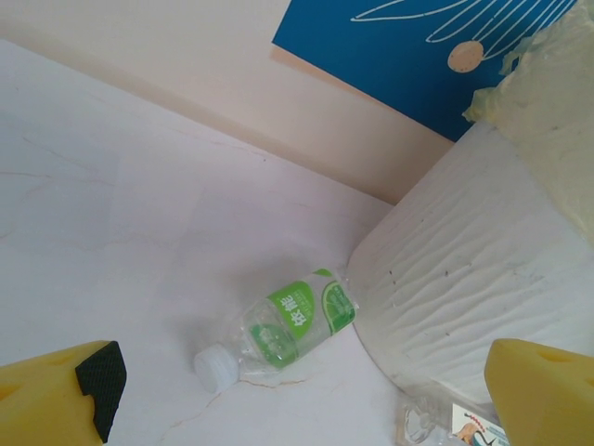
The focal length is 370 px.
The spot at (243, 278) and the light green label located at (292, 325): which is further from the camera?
the spot at (243, 278)

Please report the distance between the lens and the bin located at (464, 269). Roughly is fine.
0.28 m

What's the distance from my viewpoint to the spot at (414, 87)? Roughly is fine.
0.42 m

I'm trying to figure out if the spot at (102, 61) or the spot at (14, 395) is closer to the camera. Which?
the spot at (14, 395)

